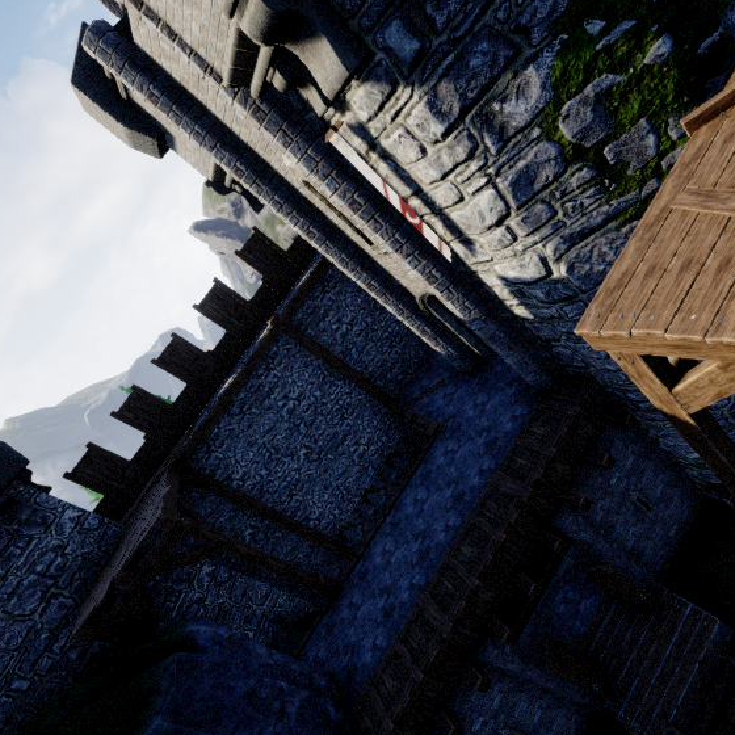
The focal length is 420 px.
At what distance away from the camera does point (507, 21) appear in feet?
15.4

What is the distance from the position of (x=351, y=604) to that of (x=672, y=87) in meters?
11.6

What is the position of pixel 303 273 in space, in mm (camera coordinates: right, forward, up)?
(-2074, 13929, 3073)

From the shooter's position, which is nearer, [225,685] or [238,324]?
[225,685]

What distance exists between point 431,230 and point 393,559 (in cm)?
777

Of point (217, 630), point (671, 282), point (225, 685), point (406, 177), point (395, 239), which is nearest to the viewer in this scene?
point (671, 282)

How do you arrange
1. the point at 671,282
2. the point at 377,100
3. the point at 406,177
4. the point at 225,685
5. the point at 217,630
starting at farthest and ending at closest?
the point at 217,630
the point at 225,685
the point at 406,177
the point at 377,100
the point at 671,282

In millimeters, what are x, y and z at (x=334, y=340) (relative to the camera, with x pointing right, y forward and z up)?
(-1079, 13799, 870)

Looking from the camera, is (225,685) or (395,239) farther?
(225,685)

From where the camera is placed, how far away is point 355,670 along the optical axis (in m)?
9.19

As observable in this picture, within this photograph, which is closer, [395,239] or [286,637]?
[395,239]

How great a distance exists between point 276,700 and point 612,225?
10.4 m

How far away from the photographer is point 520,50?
4843mm

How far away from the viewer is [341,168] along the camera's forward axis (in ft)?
22.9

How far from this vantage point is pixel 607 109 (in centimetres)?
509

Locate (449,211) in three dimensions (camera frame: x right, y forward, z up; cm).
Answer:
(131, 667, 247)

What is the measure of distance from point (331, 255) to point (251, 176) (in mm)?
2392

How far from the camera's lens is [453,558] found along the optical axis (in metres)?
8.77

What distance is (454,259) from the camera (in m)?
7.84

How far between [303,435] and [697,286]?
11786 mm

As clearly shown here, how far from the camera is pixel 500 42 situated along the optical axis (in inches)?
190

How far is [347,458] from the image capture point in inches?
570

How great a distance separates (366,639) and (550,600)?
4166 mm
